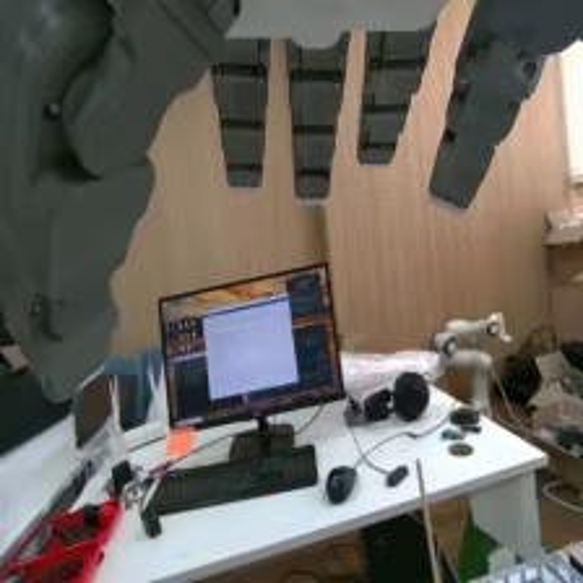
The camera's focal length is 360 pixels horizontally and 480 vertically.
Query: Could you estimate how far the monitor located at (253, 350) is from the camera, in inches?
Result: 42.2 in
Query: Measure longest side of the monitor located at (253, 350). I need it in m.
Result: 0.516 m
